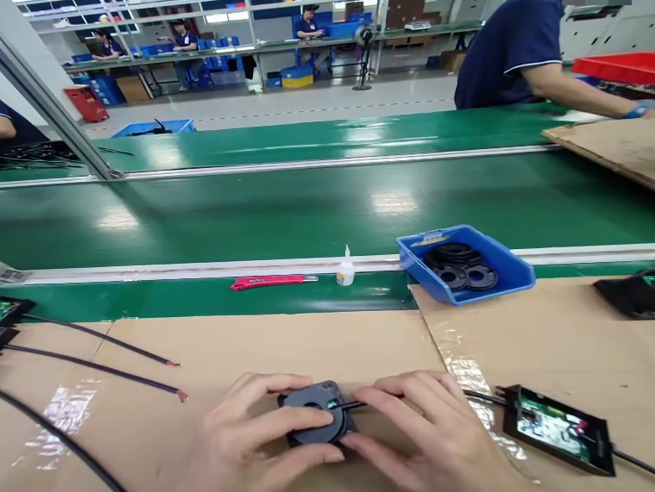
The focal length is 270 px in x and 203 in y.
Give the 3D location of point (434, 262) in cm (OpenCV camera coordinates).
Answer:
(14.9, 3.1, 42.0)

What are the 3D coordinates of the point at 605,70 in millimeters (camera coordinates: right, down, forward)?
(1272, -1087, 1431)

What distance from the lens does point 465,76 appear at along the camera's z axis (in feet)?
3.552

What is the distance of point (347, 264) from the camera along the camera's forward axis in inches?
15.10

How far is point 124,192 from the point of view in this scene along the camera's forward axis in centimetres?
73.0

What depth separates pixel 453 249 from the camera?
1.425 feet

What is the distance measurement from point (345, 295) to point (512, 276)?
0.214 meters

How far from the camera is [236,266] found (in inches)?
17.42

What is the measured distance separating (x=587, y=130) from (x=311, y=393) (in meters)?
1.004

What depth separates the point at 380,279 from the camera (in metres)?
0.432

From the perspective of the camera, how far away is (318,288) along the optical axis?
1.373 feet

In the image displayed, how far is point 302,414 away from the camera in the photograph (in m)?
0.205

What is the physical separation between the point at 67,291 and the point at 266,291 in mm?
333

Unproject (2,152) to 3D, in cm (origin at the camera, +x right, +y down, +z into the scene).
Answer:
(-119.2, -45.7, 82.0)

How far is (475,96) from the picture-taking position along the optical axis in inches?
43.30
